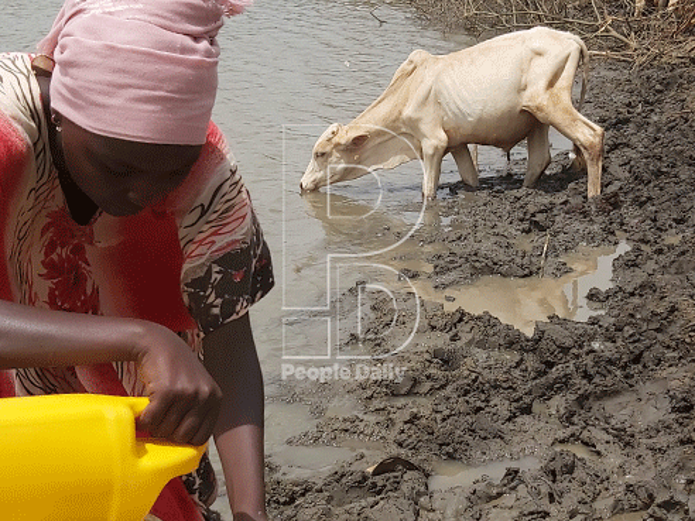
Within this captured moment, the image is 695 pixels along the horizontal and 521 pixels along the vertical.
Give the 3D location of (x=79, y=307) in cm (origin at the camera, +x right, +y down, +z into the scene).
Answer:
(-52, 9, 208)

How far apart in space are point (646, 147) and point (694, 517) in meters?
5.22

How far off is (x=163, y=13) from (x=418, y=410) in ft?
9.29

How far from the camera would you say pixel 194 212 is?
1.91 m

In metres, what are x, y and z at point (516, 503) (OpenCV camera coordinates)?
(0.54, 0.78, 3.42)

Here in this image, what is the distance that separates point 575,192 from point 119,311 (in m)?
5.63

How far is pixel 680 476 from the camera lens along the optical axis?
340 centimetres

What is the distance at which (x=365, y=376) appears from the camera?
4.72 metres

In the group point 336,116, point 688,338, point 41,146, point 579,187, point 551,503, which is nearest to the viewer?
point 41,146

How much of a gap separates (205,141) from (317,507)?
2.02 metres

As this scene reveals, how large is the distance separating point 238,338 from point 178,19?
649 millimetres

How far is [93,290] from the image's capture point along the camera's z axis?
2074 mm

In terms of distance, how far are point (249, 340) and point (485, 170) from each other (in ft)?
21.7

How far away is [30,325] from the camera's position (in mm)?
1474

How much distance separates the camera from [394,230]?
23.1 ft

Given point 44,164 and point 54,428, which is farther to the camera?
point 44,164

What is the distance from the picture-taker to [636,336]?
4.59 m

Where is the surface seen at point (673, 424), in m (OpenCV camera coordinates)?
(1.15, 0.58, 3.78)

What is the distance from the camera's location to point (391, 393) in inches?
175

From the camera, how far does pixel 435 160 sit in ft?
24.9

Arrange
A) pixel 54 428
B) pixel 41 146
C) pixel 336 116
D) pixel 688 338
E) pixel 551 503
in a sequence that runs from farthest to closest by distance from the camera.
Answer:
pixel 336 116, pixel 688 338, pixel 551 503, pixel 41 146, pixel 54 428

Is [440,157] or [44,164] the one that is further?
[440,157]

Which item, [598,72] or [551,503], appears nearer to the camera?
[551,503]
